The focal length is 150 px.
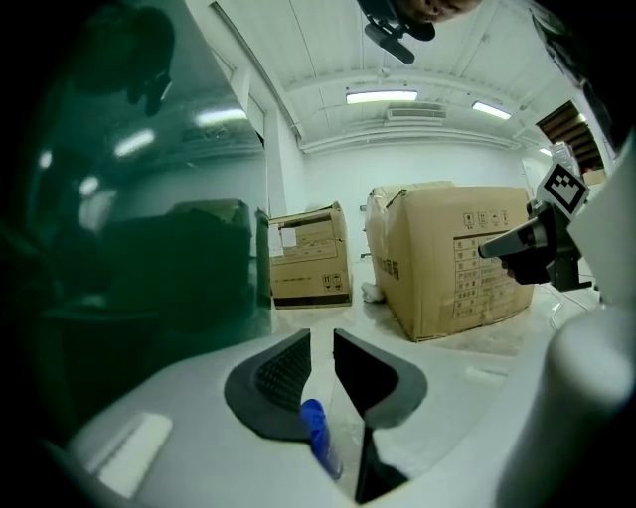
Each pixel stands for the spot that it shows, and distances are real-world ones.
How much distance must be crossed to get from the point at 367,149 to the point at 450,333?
3.471m

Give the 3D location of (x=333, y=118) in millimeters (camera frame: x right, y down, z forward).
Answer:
(265, -2584, 2239)

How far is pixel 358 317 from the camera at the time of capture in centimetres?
59.8

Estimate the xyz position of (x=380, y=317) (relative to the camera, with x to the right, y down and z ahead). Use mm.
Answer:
(251, 255, 572)

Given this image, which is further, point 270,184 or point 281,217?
point 270,184

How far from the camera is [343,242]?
714 mm

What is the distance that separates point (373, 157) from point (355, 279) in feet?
9.054

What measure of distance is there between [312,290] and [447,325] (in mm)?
598

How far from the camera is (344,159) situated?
110.13 inches

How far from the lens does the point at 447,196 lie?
1.021 feet

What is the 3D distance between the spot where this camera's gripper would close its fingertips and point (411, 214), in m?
0.358

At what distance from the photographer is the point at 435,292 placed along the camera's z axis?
339mm

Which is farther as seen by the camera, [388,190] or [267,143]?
[267,143]

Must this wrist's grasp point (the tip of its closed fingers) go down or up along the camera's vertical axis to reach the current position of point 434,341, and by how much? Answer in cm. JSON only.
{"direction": "down", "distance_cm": 19.9}

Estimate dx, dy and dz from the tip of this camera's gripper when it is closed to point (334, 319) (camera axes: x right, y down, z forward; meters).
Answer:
(0.057, 0.225, 0.506)

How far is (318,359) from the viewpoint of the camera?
381 mm

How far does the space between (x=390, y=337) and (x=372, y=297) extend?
0.304 m

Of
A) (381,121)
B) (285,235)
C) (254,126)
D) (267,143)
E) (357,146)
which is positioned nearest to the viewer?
(285,235)

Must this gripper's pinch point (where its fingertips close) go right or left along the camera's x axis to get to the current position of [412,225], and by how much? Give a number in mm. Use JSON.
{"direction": "right", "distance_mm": 228}

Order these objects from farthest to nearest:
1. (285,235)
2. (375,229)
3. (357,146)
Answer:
1. (357,146)
2. (285,235)
3. (375,229)

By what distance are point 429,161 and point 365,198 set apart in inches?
67.45

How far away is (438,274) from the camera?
1.092ft

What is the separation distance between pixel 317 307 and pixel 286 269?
26.0cm

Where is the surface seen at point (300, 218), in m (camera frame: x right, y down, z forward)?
(-0.094, -0.187, 0.744)

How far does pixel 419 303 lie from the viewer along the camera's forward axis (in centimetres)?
35.3

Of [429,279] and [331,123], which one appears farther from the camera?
[331,123]

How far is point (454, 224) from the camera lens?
1.017 ft
